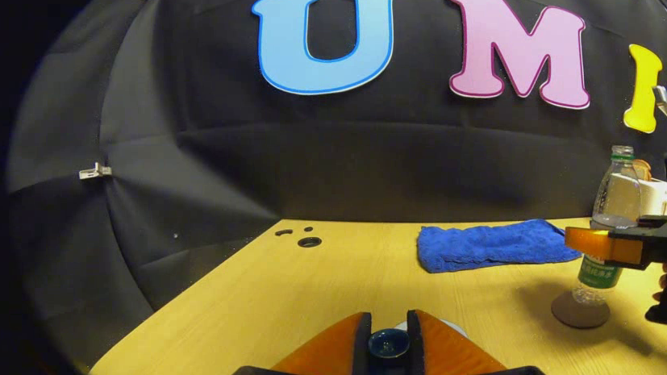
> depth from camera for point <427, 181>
55.0 cm
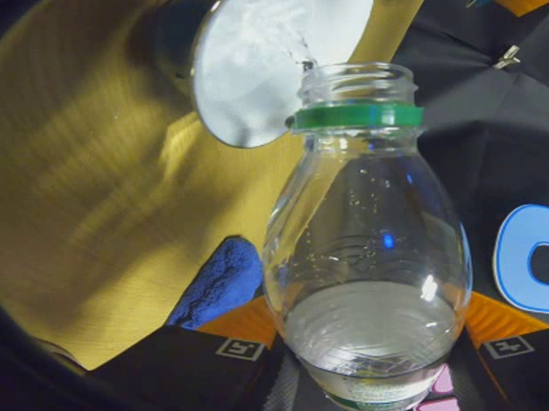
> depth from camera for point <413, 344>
6.9 cm
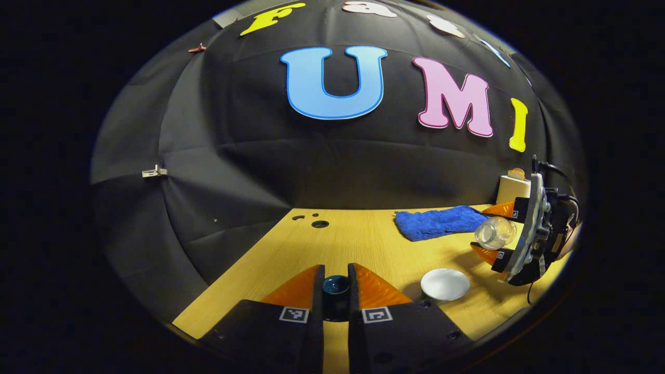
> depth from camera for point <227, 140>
49.7 cm
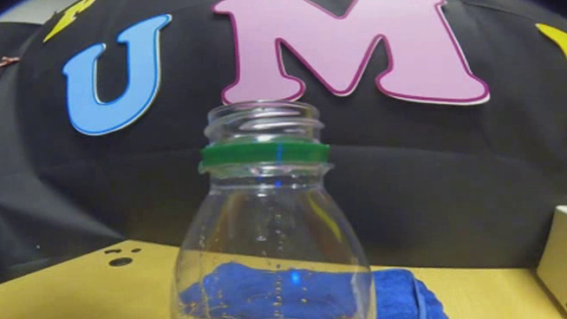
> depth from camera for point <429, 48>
32.2 cm
